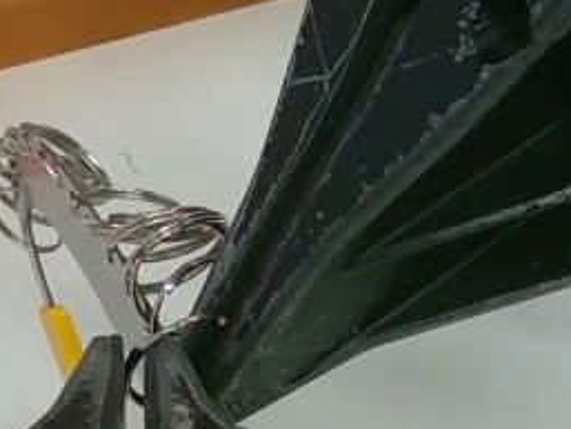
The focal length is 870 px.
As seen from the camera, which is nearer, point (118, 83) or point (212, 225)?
point (212, 225)

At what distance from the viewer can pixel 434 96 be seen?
109 millimetres

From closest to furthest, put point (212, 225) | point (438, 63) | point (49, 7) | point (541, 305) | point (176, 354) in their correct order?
point (438, 63)
point (176, 354)
point (212, 225)
point (541, 305)
point (49, 7)

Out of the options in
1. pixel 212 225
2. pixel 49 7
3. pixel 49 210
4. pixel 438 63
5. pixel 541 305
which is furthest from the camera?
pixel 49 7

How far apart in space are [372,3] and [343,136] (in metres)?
0.018

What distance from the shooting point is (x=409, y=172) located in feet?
0.374

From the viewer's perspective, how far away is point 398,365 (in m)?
0.312

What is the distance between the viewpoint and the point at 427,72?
4.31 inches

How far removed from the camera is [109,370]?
12.2 cm

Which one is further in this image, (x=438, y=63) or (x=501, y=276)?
(x=501, y=276)

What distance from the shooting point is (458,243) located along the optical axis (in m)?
0.148

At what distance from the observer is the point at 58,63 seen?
0.447m

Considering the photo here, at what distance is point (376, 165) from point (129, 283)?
57 mm

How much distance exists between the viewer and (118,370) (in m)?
0.123

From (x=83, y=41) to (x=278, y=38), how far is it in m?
0.102

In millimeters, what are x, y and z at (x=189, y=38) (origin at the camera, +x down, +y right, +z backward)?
(-92, -51, -457)

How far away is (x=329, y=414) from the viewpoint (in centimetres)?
29.8

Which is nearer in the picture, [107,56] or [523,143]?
[523,143]

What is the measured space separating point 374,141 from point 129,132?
11.99 inches

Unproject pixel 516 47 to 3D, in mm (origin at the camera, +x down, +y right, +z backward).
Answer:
(-19, 25, -102)

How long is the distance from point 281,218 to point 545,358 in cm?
21.1

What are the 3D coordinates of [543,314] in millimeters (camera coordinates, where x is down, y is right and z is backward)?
(36, 91, -327)

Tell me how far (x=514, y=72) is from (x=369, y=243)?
3.7cm
